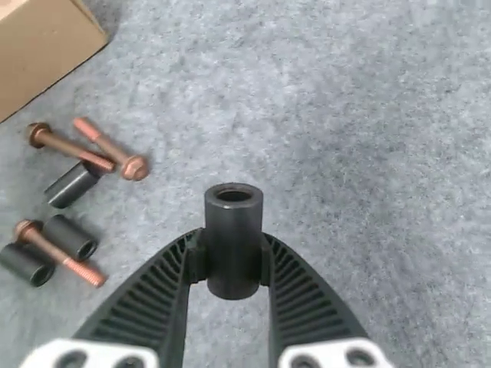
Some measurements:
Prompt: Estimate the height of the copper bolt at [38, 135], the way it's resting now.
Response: 1.5 cm

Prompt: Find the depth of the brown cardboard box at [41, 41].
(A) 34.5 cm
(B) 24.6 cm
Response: (B)

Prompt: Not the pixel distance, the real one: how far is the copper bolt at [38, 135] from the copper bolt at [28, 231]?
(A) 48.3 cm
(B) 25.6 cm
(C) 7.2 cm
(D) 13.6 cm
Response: (C)

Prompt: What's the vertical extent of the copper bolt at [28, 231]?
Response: 1.6 cm

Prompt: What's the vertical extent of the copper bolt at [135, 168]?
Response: 1.5 cm

